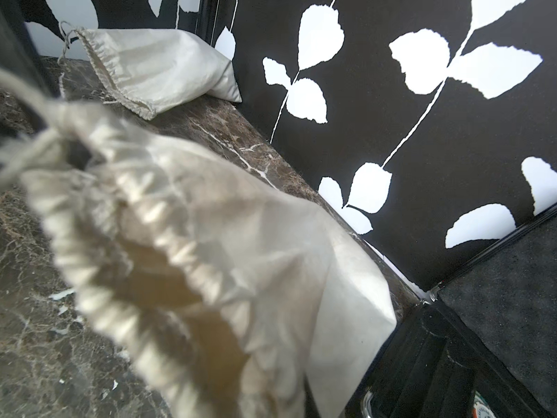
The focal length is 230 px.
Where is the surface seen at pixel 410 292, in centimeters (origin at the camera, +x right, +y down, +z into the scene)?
(22.2, 13.1, 39.5)

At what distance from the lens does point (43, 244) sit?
22.1 cm

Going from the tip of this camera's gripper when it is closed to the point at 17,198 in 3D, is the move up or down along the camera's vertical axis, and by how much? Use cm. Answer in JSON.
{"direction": "up", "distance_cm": 6.4}

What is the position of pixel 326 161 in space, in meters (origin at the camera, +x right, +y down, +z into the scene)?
(0.097, -0.091, 0.485)

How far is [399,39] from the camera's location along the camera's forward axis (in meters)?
0.35

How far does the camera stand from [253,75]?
1.793 feet

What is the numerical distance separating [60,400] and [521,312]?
485 millimetres

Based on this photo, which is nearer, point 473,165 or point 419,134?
point 473,165

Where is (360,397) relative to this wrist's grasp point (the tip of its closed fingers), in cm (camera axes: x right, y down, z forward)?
(8.5, 12.7, 14.3)

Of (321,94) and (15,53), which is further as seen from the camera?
(321,94)

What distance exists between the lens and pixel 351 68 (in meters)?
0.41

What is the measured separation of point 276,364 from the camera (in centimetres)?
7.6

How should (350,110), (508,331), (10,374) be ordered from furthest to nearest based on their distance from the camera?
(350,110), (508,331), (10,374)

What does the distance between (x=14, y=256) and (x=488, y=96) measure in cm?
55.0

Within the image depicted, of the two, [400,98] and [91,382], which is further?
[400,98]

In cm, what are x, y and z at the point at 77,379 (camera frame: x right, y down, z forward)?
(-15.5, 12.2, 17.3)

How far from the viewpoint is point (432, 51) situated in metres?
0.33

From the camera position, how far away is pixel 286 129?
52.8 cm

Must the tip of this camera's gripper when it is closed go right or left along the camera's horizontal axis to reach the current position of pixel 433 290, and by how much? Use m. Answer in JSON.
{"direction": "right", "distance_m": 0.232}

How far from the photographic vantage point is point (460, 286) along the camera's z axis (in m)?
0.33

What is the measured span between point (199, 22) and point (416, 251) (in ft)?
2.23

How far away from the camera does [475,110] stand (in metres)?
0.32

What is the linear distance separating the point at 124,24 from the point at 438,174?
661mm

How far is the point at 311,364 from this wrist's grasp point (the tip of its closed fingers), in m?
0.09

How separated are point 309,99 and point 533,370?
505 millimetres

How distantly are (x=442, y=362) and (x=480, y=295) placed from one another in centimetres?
10.0

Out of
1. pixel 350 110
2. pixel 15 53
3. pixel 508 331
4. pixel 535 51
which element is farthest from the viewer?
pixel 350 110
